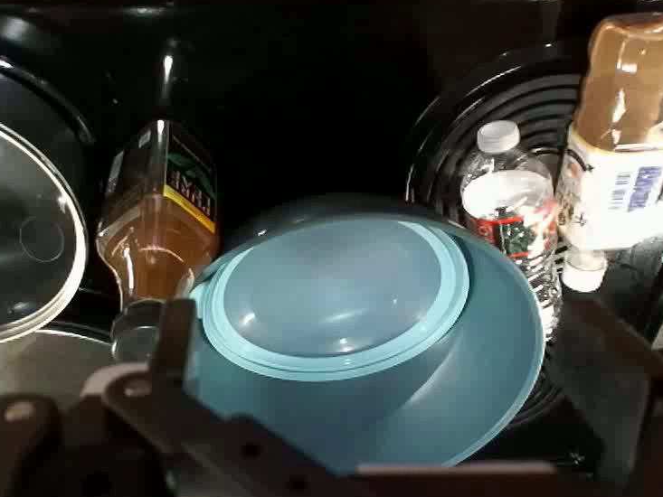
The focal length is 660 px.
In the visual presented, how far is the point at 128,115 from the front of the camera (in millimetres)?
488

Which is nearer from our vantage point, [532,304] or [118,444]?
[118,444]

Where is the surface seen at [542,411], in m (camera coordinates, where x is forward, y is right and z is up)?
(0.765, 0.231, -0.182)

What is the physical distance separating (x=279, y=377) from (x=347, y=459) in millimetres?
100

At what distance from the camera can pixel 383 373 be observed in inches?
24.77

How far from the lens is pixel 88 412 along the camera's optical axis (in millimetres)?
111

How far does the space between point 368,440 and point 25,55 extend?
1.443 ft

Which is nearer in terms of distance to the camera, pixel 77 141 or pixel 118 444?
pixel 118 444

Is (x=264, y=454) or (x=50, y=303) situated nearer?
(x=264, y=454)

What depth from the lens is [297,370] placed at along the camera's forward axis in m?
0.594

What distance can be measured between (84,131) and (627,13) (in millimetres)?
399

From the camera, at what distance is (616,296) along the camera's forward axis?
0.674m

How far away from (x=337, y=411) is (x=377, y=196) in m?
0.219

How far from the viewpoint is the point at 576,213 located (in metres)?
0.528

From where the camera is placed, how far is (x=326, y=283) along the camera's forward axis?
561 millimetres

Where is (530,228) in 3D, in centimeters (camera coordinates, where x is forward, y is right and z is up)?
(51.2, 14.5, 1.5)

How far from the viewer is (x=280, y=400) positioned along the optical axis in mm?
603
